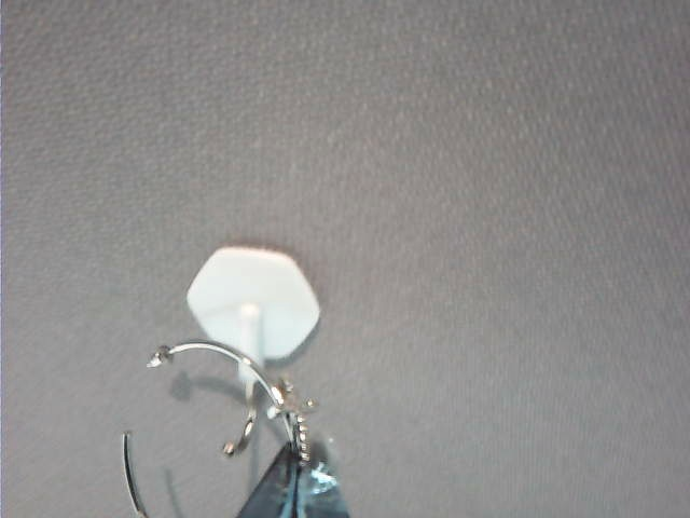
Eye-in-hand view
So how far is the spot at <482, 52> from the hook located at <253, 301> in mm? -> Estimated: 76 mm.
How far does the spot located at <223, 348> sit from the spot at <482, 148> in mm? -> Around 83 mm.
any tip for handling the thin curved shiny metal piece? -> Grip it gently so the thin metal doesn't bend.
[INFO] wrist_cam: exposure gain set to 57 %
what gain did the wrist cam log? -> 57 %
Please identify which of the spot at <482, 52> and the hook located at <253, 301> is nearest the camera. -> That's the spot at <482, 52>.
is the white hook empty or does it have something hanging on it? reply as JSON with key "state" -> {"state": "something hanging on it"}
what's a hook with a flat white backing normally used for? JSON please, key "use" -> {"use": "hanging small items on a surface"}
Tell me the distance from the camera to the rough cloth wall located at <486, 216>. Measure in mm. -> That's 109 mm.
